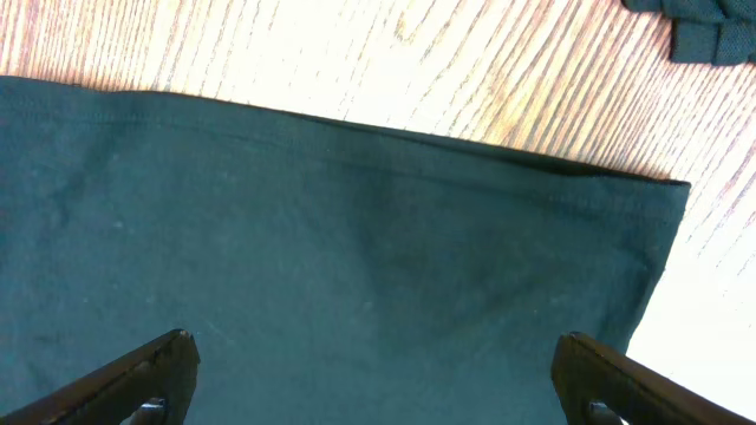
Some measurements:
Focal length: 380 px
Prompt: The dark fabric at (376, 261) is where the black cloth at (715, 25) has to end up. Which way does it move, left or right?
Response: Left

Prompt: Will moving the gripper forward by 0.05 m overshoot the black cloth at (715, 25) at the fingertips?
Response: No

Prompt: Against the dark fabric at (376, 261), is the black cloth at (715, 25) down or up in the picture?
Response: Up

